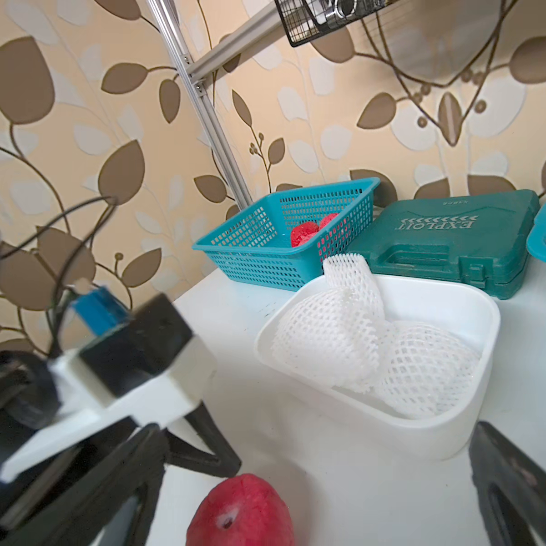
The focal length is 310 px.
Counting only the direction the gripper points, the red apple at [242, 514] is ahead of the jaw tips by 5.9 centimeters.
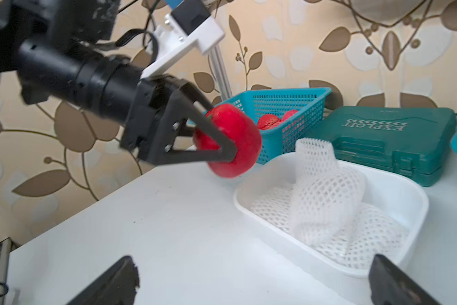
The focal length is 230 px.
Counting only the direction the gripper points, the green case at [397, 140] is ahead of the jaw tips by 29.4 centimeters.
